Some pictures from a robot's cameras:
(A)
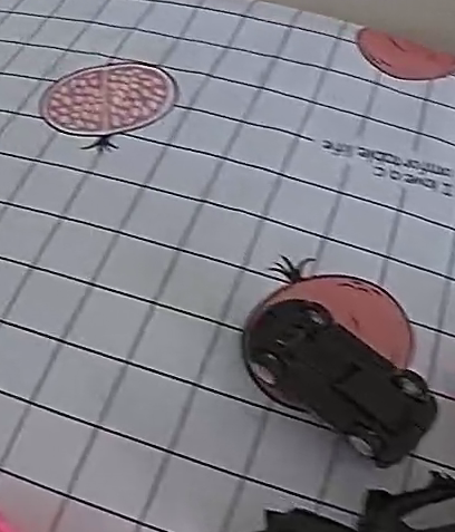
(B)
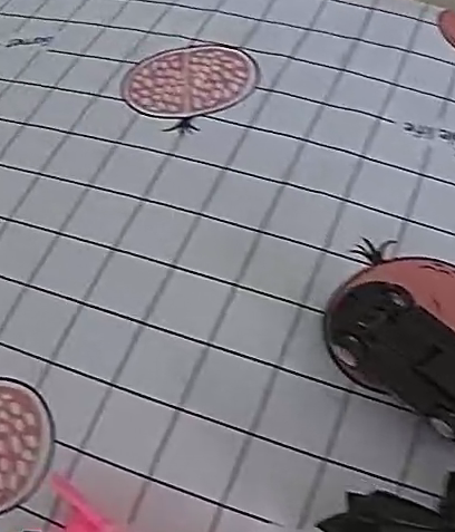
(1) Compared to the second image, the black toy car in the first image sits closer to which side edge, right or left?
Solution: Left
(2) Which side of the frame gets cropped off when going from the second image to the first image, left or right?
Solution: Left
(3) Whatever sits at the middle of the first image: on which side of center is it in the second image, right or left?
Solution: Right
